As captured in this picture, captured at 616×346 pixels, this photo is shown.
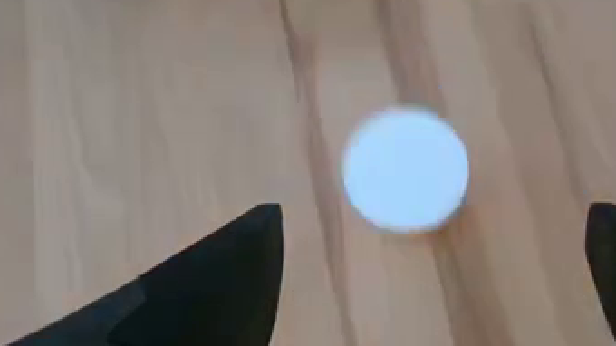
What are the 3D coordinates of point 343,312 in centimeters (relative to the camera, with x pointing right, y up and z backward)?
(1.7, -6.2, -26.8)

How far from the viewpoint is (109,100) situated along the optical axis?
0.32 meters

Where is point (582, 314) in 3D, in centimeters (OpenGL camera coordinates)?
(11.8, -6.1, -24.3)

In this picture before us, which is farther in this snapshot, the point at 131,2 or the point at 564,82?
the point at 131,2

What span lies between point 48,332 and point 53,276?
0.26 metres

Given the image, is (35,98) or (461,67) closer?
(461,67)

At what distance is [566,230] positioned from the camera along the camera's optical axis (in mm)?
252

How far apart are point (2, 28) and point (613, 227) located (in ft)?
1.14

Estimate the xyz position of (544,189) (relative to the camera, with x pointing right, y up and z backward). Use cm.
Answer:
(10.8, -0.8, -25.8)

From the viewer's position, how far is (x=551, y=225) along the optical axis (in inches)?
9.99

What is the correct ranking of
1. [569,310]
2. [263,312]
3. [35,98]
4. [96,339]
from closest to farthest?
[96,339]
[263,312]
[569,310]
[35,98]

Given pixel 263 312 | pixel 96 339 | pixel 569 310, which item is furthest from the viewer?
pixel 569 310

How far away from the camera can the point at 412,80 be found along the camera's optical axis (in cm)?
28.4

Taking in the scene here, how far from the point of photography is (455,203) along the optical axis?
0.20 metres

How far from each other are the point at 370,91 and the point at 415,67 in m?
0.03

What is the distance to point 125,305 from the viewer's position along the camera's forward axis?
0.07 metres

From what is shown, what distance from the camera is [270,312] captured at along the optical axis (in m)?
0.10

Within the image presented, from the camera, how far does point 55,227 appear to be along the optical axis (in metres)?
0.31

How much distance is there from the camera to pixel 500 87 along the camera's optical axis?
0.894 feet

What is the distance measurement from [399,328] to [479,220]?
0.06m

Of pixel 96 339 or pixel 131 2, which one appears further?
pixel 131 2

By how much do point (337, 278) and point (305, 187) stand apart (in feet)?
0.15

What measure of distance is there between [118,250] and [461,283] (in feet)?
0.54
